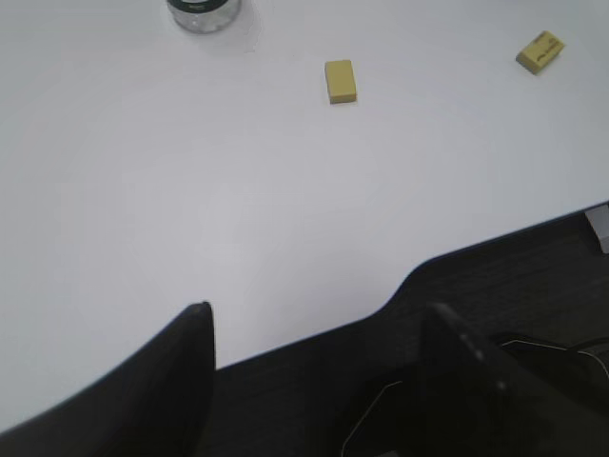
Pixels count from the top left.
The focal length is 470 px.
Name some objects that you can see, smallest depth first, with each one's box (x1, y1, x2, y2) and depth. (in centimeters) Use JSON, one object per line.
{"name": "yellow rectangular block", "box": [325, 60, 357, 104], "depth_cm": 37.2}
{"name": "yellow rectangular block", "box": [516, 31, 565, 74], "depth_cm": 38.0}

